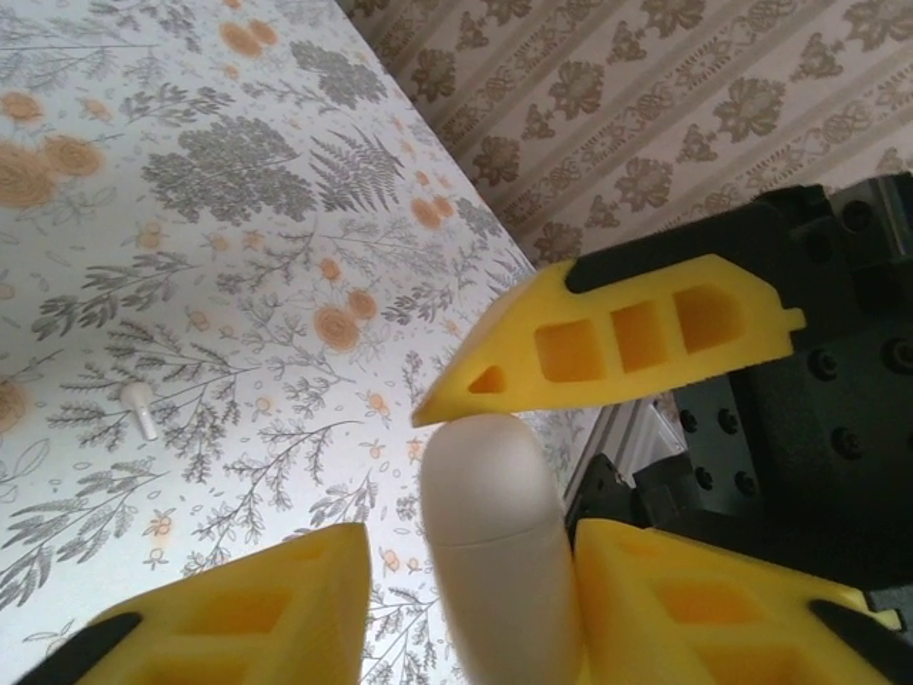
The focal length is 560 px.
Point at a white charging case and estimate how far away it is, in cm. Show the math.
Pixel: (494, 557)
Edges: (435, 566), (568, 542)
Size in pixels = √((568 − 435)² + (566 − 542)²) = 135 px
Actual size ≈ 2.0 cm
Depth = focal length × actual size / size in pixels = 560 × 2.0 / 135 = 8.3 cm
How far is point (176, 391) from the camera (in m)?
0.326
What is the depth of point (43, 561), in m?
0.249
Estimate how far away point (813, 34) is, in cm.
55.6
